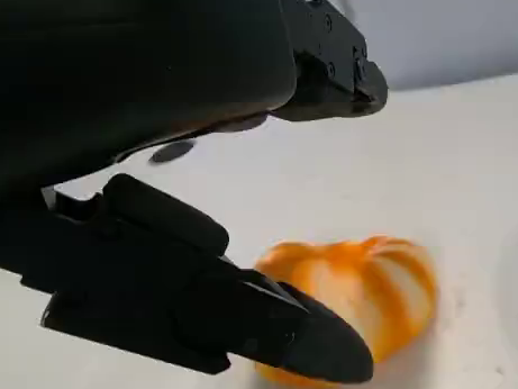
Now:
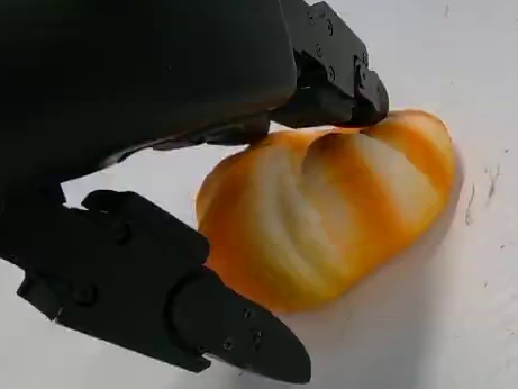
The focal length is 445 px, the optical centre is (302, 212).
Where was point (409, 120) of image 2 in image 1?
[404, 250]
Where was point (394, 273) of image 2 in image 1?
[397, 363]
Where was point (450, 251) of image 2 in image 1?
[436, 347]
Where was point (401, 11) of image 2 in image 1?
[362, 148]
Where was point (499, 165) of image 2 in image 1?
[461, 285]
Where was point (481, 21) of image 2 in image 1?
[429, 169]
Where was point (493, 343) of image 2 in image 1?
out of view
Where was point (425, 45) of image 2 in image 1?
[387, 181]
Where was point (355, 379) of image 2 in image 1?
out of view
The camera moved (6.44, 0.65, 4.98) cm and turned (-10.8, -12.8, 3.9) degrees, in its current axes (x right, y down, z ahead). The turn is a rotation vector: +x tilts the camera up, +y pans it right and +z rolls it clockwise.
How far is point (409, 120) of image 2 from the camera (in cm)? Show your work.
In image 1: (404, 250)
Lens distortion: small
With the camera's turn undone = (404, 250) rotated by (10.8, 12.8, -3.9) degrees = (517, 154)
Disparity in x = 517 − 409 = 108 px
Pixels from centre = 517 − 302 = 215 px
Depth = (focal length × move right − pixels from centre × move ahead) ÷ disparity = (445 × 6.44 − 215 × 4.98) ÷ 108 = (2865.8 − 1070.7) ÷ 108 = 1795.1 ÷ 108 = 16.6 cm
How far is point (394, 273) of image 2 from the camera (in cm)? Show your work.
In image 1: (397, 363)
Lens distortion: small
With the camera's turn undone = (397, 363) rotated by (10.8, 12.8, -3.9) degrees = (509, 271)
Disparity in x = 509 − 394 = 115 px
Pixels from centre = 509 − 302 = 207 px
Depth = (focal length × move right − pixels from centre × move ahead) ÷ disparity = (445 × 6.44 − 207 × 4.98) ÷ 115 = (2865.8 − 1030.86) ÷ 115 = 1834.94 ÷ 115 = 16.0 cm
